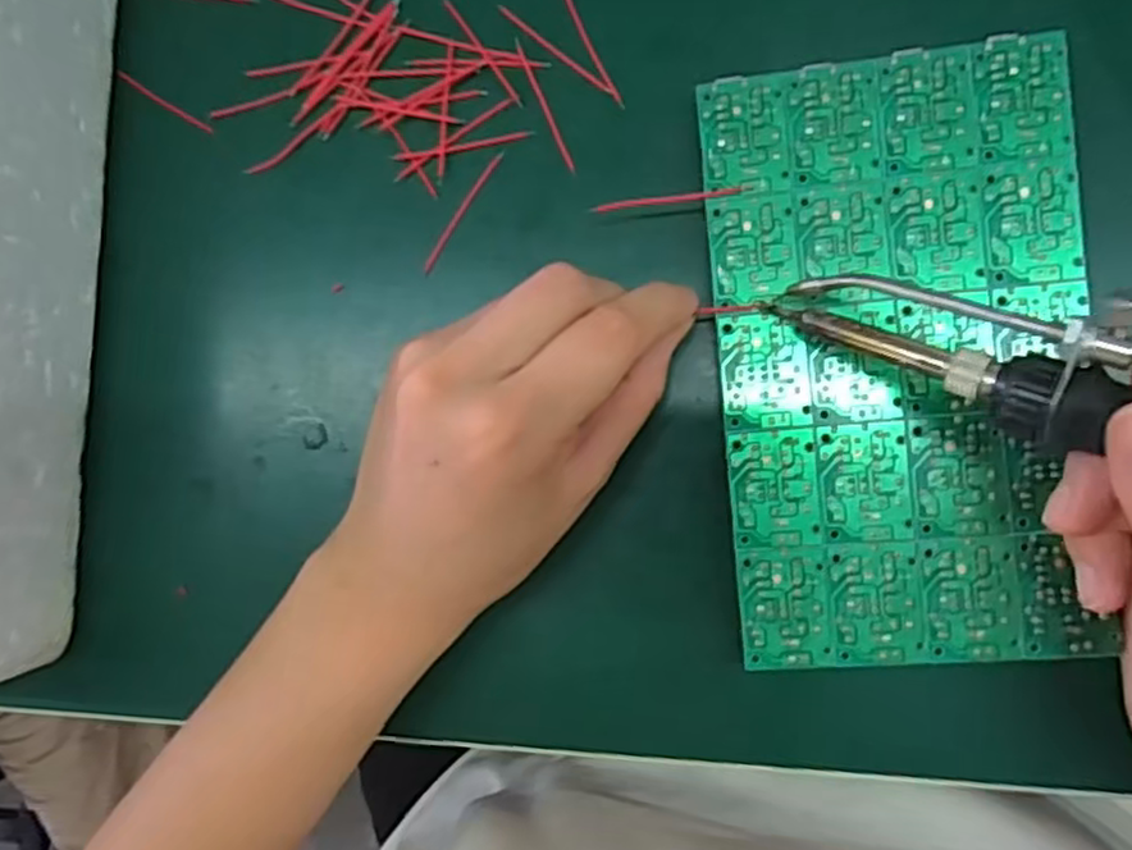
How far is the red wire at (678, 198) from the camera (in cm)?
25.2
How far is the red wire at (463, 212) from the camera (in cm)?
27.6
